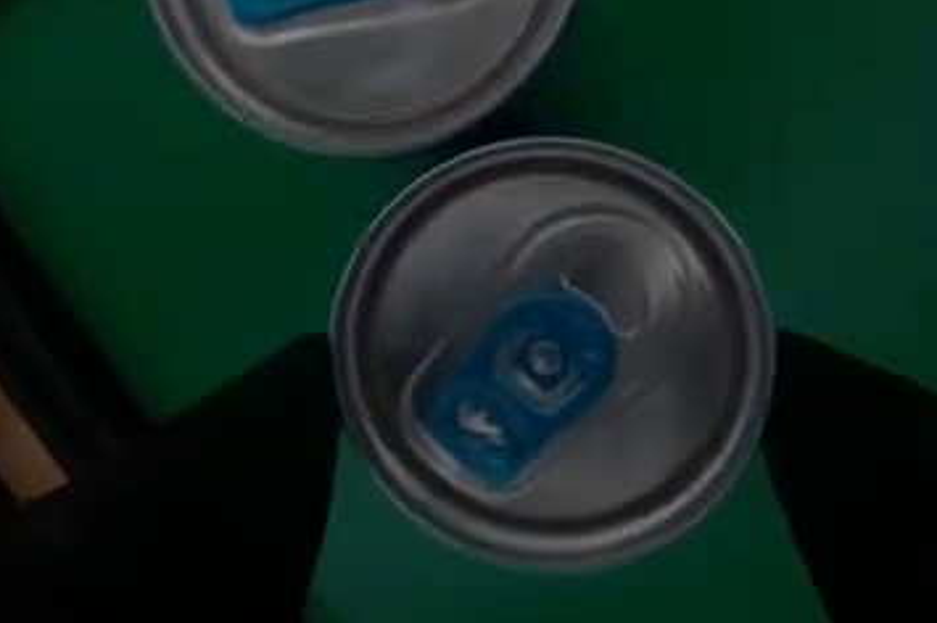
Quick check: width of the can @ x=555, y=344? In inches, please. 2.0 inches
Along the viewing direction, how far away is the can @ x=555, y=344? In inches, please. 3.9 inches
